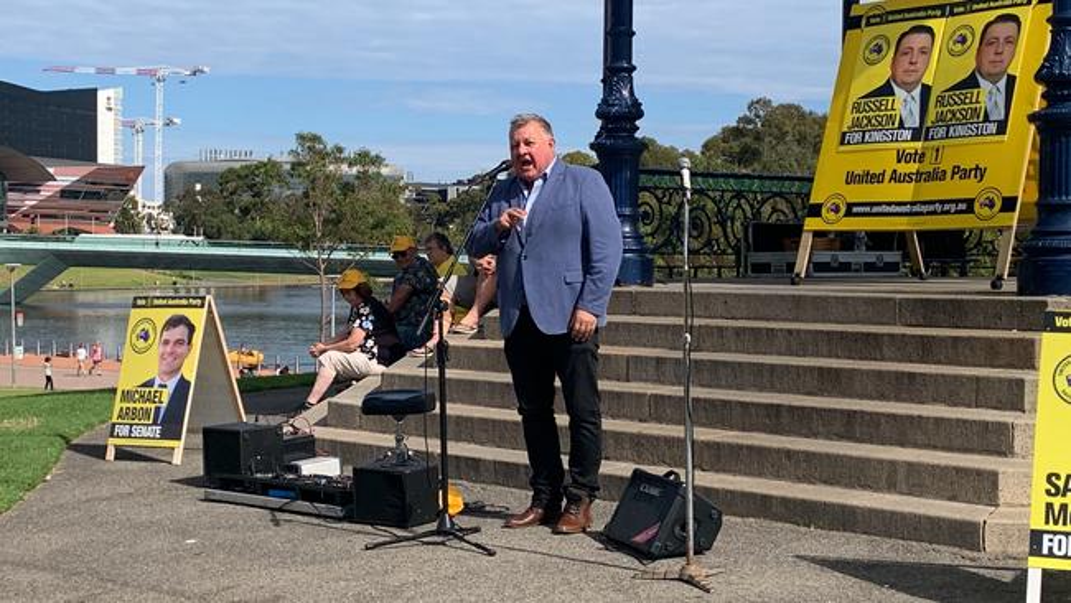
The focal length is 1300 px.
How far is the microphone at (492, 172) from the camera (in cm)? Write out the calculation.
Opposite edges: (467, 185), (511, 162)
Real span across the line of sight ≈ 24.5 cm
Span in the image = √((511 - 467)² + (185 - 162)²) = 50 px
Depth = focal length · real span / span in the image = 1300 · 24.5 / 50 = 637.0 cm
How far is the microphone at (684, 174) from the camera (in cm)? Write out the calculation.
Opposite edges: (685, 157), (687, 197)
Real span across the line of sight ≈ 16.3 cm
Span in the image = √((687 - 685)² + (197 - 157)²) = 40 px
Depth = focal length · real span / span in the image = 1300 · 16.3 / 40 = 529.8 cm
